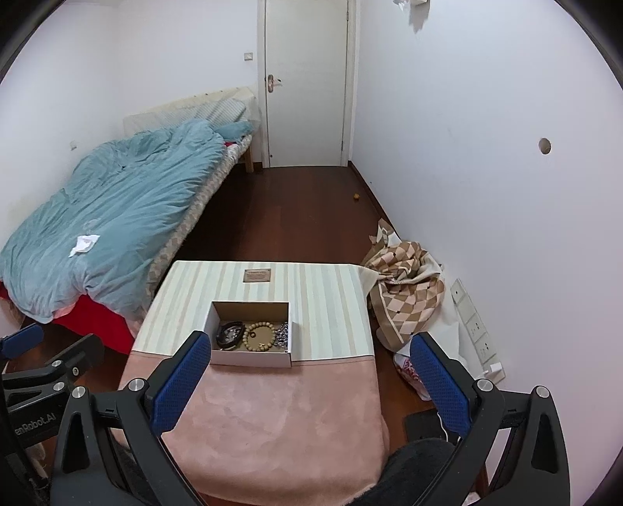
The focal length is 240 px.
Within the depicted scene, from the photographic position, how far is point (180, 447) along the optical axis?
11.92 inches

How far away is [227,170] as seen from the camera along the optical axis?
4.605 feet

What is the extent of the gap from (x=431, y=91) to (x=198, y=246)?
1.600 meters

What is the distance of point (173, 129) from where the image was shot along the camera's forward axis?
1603mm

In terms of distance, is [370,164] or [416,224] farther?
[370,164]

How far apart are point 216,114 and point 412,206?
194.4 centimetres

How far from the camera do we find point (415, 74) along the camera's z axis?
870 millimetres

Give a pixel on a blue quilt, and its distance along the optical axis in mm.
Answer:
[105, 210], 738 mm

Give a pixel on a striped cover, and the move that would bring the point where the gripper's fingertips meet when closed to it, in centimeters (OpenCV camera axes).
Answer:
(327, 308), offset (4.2, 6.8, 44.3)

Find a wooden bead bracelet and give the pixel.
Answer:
(262, 337)

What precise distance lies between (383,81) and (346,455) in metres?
1.923

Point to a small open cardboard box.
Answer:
(212, 317)

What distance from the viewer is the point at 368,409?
38.8 cm

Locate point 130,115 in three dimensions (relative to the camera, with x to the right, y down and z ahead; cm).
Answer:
(-196.3, -162.9, 168.4)

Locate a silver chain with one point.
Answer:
(283, 335)

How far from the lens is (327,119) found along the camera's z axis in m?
2.132

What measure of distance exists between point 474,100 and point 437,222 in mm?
568

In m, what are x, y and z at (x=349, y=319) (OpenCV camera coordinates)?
(0.092, 0.127, 0.548)

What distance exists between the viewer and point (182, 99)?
1733mm

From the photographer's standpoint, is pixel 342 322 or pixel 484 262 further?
pixel 484 262

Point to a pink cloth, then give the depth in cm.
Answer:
(284, 420), 37.2 cm

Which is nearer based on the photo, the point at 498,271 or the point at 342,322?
the point at 342,322

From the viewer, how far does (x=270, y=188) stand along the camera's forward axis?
2069mm
